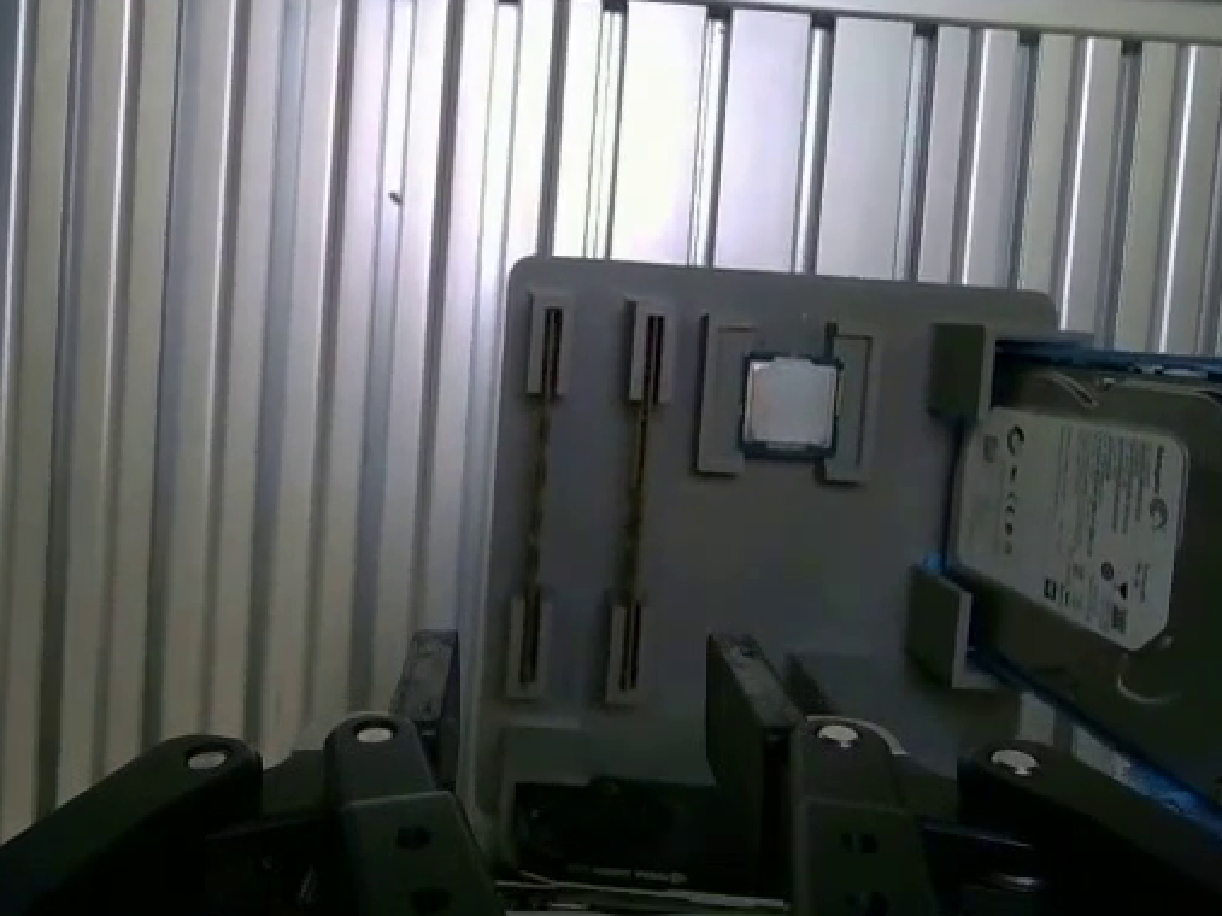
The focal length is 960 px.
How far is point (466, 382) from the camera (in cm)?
36.2
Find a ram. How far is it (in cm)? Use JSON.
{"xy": [639, 500], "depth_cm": 35.2}
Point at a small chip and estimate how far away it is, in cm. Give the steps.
Pixel: (784, 406)
Opposite edges: (785, 451), (794, 358)
Span in pixels = sqrt((794 - 785)^2 + (451 - 358)^2) = 93 px
True span: about 3.4 cm
Depth = focal length * true span / span in pixels = 960 * 3.4 / 93 = 35.1 cm
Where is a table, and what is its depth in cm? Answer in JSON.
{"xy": [227, 379], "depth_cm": 36.1}
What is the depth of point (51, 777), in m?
0.368
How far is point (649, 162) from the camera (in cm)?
35.8
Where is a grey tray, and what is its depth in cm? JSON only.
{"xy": [803, 572], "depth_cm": 35.8}
